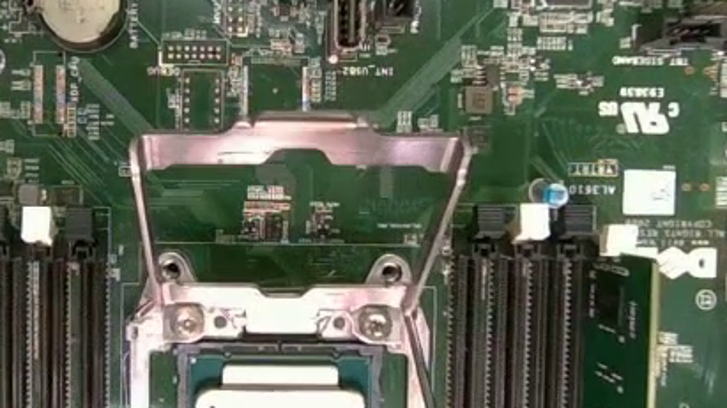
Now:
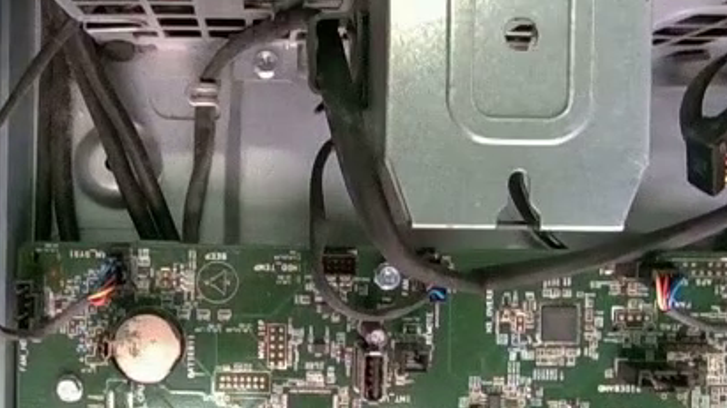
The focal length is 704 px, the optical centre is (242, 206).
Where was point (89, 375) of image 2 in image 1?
[13, 46]
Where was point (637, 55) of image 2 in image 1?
out of view
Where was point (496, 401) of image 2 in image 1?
[494, 74]
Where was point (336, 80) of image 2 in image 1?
out of view
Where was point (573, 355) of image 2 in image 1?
[584, 21]
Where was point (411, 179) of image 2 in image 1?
out of view
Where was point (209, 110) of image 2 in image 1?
out of view
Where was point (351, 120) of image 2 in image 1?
out of view
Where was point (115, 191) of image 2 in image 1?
out of view
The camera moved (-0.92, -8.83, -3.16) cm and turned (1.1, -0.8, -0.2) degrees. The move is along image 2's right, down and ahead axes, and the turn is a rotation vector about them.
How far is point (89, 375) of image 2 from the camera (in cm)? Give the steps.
Match in image 1: (13, 46)
Lens distortion: small
Corrected for the turn = (13, 46) rotated by (-1.1, 0.8, 0.2) degrees = (25, 60)
Disparity in y = 60 - 375 = -315 px
Pixels from centre = 60 - 206 = -146 px
Depth = (focal length × move down - pixels from centre × move ahead) / disparity = (704 × (-8.83) - (-146) × (-3.16)) / (-315) = (-6216.32 - 461.36) / (-315) = -6677.68 / (-315) = 21.2 cm
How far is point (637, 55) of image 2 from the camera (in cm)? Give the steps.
Match in image 1: out of view, so can't triangulate
Depth ≈ 12.6 cm
